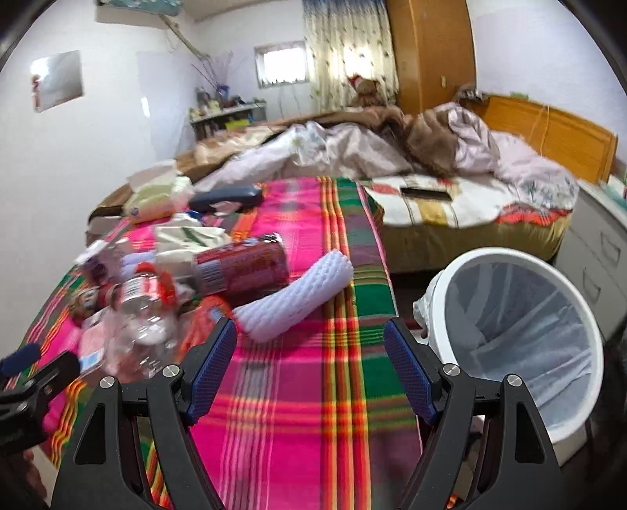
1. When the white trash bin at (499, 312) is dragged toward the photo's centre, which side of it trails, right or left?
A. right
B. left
A.
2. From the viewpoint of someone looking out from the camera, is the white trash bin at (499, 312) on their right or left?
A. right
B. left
A.
